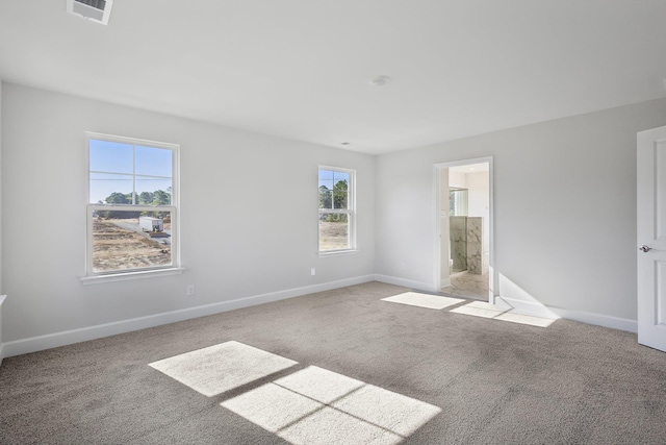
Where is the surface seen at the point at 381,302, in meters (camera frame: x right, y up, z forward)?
(0.71, -1.17, 4.96)

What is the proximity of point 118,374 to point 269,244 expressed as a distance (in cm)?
257

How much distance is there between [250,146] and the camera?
4781mm

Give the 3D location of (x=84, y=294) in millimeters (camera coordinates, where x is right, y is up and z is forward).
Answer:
(-2530, -732, 3457)

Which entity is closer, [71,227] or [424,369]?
[424,369]

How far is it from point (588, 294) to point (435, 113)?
9.14 feet

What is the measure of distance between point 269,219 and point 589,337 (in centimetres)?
409

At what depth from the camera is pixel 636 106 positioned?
3621mm

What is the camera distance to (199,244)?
428 cm

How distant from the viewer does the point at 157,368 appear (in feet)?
9.29

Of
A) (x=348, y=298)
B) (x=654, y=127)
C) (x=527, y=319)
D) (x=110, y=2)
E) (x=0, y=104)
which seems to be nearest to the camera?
(x=110, y=2)

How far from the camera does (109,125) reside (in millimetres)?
3602

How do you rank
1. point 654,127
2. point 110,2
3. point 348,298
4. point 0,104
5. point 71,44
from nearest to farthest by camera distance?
point 110,2 < point 71,44 < point 0,104 < point 654,127 < point 348,298

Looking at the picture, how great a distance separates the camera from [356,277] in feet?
20.5

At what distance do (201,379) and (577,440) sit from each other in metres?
2.50

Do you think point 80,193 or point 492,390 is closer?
point 492,390

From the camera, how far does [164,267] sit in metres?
4.06

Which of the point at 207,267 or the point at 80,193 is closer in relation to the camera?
the point at 80,193

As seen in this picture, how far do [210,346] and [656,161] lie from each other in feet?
15.2

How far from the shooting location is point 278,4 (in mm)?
1979

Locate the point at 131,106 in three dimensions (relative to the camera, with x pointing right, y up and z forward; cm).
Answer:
(-222, 127, 373)

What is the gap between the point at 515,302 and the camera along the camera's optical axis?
458 centimetres

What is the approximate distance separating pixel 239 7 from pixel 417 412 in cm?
272
